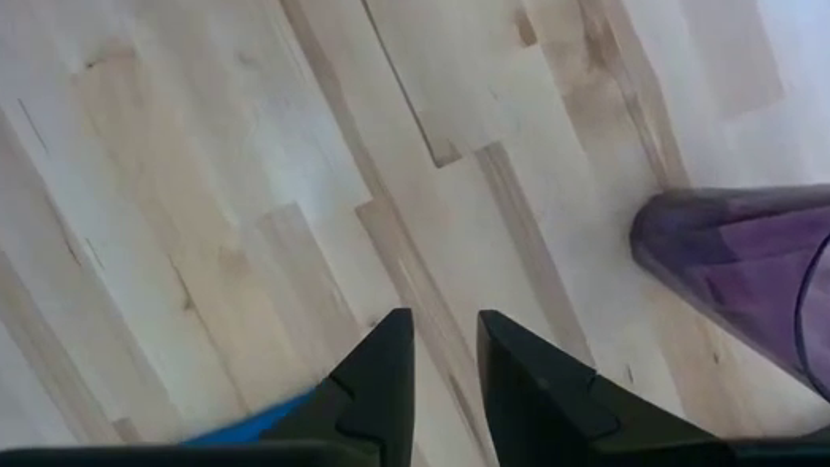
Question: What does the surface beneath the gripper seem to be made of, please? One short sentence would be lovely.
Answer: The surface seems to be made of light-coloured wood.

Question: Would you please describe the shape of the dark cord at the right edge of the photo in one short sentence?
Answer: The cord is thin and bends in a curve.

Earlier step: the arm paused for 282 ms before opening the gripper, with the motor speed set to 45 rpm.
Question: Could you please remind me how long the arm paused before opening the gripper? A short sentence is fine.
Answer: The arm paused for 282 ms before opening the gripper.

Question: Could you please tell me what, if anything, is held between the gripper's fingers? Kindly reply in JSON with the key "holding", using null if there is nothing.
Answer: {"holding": null}

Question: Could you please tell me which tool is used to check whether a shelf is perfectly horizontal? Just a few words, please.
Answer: A spirit level

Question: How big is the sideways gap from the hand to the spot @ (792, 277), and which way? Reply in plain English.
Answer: From here, 140 mm right.

